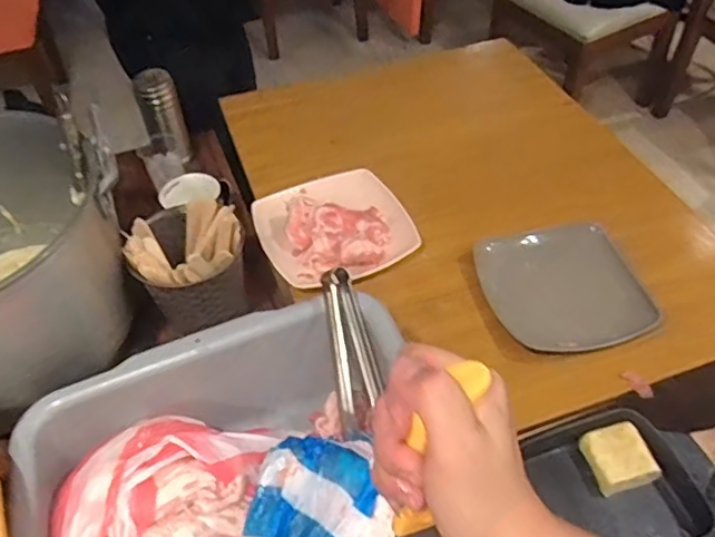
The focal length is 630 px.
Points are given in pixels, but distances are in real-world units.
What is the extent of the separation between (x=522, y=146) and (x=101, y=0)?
32.75 inches

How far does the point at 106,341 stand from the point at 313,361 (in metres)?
0.261

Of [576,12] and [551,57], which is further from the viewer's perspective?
[551,57]

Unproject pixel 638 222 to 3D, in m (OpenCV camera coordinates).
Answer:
(0.446, -0.073, 1.002)

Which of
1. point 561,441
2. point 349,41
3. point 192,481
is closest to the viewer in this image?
point 192,481

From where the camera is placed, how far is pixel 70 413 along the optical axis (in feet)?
1.971

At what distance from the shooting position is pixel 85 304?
0.708 metres

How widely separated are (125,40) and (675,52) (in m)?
1.813

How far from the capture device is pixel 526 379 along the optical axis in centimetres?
78.3

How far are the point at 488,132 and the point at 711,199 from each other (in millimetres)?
1305

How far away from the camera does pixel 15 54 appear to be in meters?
2.303

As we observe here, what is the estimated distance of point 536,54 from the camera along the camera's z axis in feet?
7.719

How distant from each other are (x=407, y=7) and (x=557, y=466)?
2144mm

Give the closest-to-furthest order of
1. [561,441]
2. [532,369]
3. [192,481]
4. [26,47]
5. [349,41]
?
[192,481] < [561,441] < [532,369] < [26,47] < [349,41]

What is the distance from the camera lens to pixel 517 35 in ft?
7.480

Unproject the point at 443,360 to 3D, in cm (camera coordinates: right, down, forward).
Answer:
(4.5, 4.8, 33.3)

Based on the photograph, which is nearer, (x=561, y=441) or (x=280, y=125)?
(x=561, y=441)

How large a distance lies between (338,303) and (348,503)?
0.212 m

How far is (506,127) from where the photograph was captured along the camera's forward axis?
109.3 cm

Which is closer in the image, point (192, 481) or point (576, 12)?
point (192, 481)

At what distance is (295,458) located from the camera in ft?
1.661

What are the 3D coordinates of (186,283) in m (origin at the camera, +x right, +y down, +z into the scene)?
(-0.193, 0.017, 0.716)

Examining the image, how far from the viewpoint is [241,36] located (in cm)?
140.3
